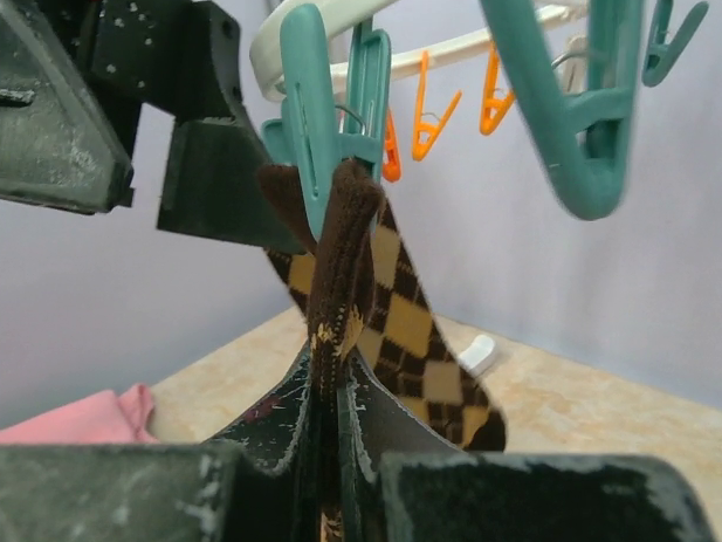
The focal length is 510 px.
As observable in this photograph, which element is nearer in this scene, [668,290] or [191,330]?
[668,290]

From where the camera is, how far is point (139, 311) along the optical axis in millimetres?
733

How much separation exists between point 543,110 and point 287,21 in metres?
0.064

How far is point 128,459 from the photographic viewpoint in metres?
0.032

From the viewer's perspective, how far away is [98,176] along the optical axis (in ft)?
0.351

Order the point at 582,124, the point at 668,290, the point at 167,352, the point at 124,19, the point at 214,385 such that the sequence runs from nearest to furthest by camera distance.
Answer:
1. the point at 582,124
2. the point at 124,19
3. the point at 668,290
4. the point at 214,385
5. the point at 167,352

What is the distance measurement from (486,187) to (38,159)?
0.595 meters

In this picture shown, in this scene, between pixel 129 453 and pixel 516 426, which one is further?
pixel 516 426

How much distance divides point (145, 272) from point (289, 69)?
67.3cm

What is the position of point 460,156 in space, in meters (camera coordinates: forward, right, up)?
(0.664, 0.129, 0.149)

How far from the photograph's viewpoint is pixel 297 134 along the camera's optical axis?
125mm

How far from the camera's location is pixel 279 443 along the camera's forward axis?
0.075 metres

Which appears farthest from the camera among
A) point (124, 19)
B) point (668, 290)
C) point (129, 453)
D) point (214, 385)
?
point (214, 385)

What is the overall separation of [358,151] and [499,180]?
54.2cm

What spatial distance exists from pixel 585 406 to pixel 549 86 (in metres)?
0.530

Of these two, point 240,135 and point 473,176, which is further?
point 473,176

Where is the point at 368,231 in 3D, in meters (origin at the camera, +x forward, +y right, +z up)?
(0.105, 0.001, 0.008)

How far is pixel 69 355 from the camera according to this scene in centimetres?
67.8

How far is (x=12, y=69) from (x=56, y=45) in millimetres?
12

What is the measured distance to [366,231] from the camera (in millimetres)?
104

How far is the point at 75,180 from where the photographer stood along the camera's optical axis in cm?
10.9

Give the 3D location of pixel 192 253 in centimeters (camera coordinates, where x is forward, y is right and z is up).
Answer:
(77.3, -26.0, 2.7)

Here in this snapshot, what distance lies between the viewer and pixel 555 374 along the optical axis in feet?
2.009
